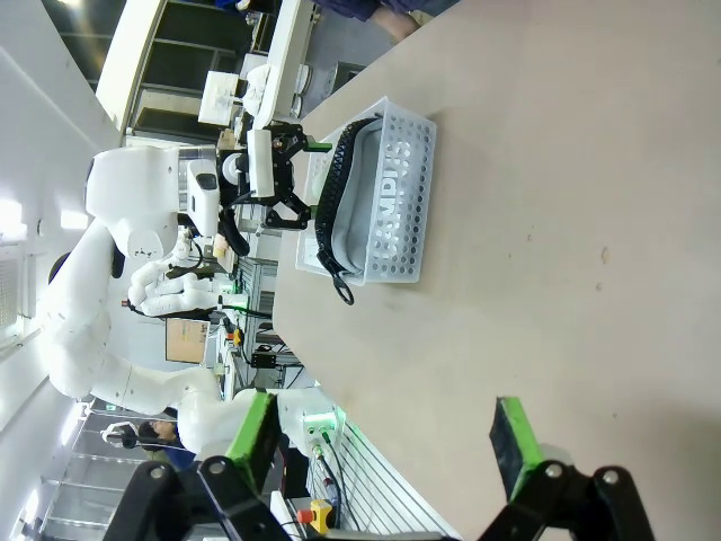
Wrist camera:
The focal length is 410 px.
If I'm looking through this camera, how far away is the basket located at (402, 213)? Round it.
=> approximately 0.45 m
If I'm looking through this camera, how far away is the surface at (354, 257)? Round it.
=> approximately 0.46 m
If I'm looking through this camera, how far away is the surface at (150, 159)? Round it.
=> approximately 0.44 m
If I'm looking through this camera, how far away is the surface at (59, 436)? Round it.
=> approximately 3.12 m
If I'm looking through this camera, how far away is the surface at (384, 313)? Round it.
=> approximately 0.54 m
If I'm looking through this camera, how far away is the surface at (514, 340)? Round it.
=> approximately 0.32 m
